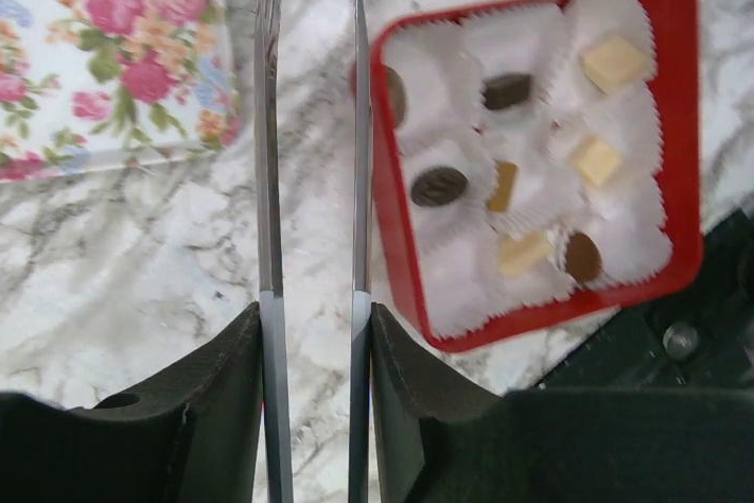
end effector approach offset of the floral tray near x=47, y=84: 146 mm
remaining stroke from the fingertips to the red box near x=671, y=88: 167 mm
fingers to the chocolate near x=440, y=185 forward along the gripper's axis: 138 mm
